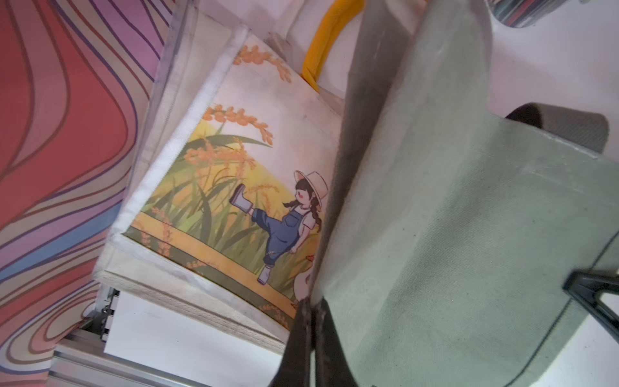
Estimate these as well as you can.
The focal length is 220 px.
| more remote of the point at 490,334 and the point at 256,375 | The point at 256,375 |
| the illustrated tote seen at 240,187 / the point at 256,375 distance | 0.264 metres |
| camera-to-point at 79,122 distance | 0.223 metres |
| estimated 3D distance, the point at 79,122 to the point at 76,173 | 0.054 metres |
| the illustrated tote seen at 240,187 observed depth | 0.238 metres |
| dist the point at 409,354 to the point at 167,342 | 0.316 metres |
